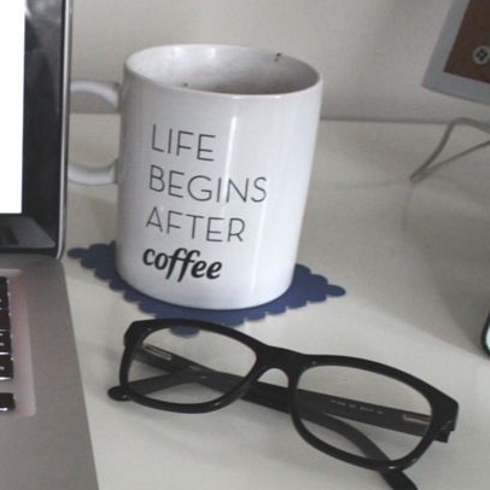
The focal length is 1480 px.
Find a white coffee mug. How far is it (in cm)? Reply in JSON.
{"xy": [210, 171], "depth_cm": 60.9}
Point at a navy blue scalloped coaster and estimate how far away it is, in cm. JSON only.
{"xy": [153, 307], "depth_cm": 64.7}
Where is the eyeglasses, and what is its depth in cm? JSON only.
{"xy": [305, 395], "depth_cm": 57.1}
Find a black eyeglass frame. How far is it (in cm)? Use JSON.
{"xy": [290, 395], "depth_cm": 56.4}
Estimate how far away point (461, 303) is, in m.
0.659
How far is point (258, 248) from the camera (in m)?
0.628
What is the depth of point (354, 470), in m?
0.543
